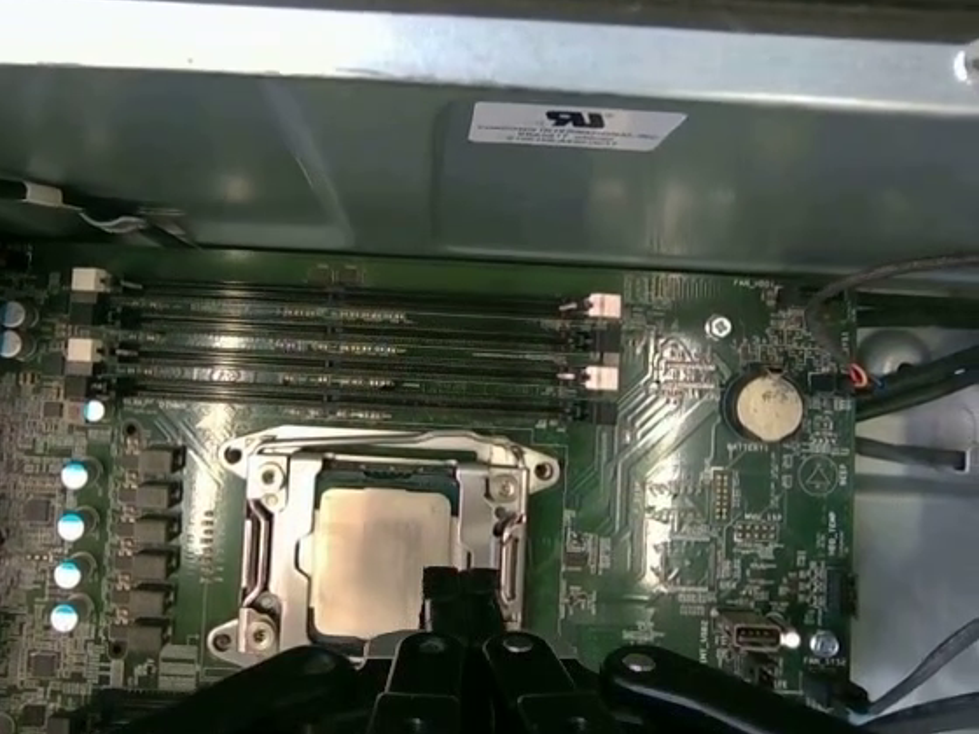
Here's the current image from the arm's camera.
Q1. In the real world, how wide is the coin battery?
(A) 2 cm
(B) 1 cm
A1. (A)

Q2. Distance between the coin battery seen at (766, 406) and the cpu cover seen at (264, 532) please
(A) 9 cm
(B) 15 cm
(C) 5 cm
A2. (B)

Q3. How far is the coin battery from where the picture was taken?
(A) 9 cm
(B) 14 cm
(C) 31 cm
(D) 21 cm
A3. (D)

